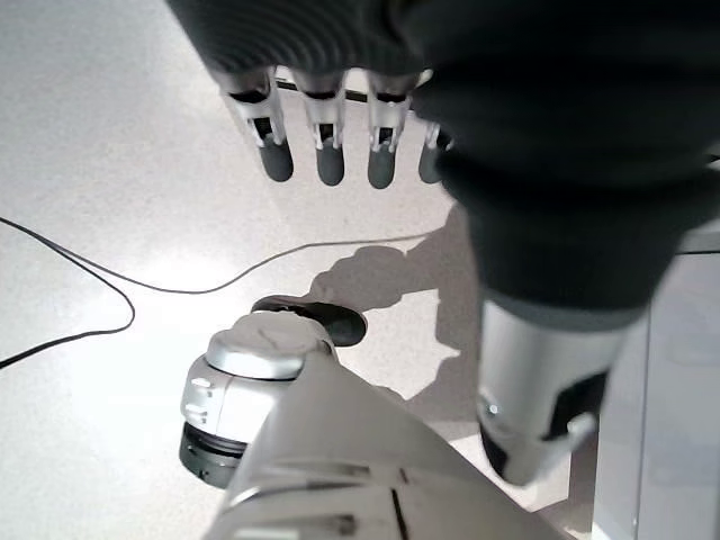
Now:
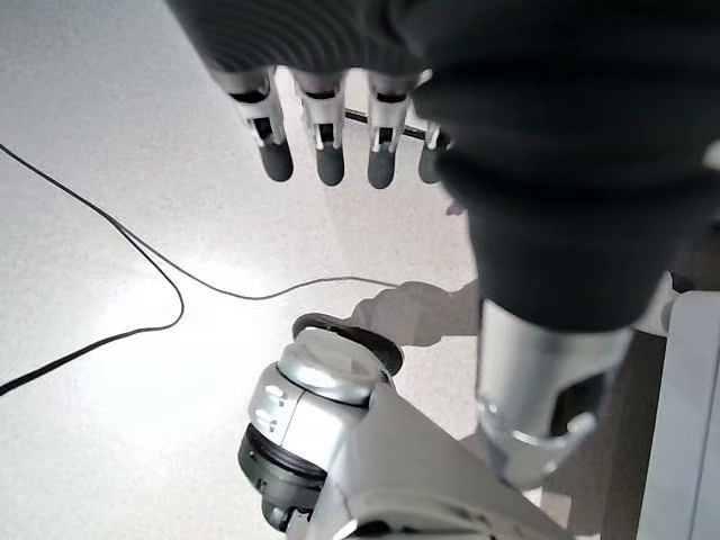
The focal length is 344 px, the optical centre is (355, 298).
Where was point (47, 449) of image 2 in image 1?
[22, 479]
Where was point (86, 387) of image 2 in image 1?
[46, 412]
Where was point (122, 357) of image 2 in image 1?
[77, 375]
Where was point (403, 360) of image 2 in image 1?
[367, 326]
